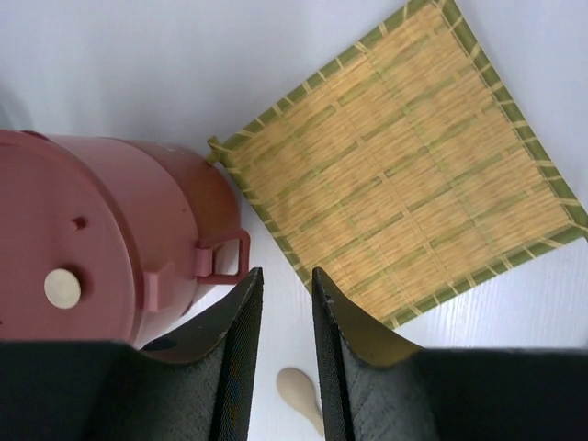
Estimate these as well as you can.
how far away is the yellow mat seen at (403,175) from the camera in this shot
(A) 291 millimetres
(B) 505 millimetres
A
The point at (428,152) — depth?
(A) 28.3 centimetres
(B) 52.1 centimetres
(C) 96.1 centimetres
A
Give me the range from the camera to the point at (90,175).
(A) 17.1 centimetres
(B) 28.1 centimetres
A
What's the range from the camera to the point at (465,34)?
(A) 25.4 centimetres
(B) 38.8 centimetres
A
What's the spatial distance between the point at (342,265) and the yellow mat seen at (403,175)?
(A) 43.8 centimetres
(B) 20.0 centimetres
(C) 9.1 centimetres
C
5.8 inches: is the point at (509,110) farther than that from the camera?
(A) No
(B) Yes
B
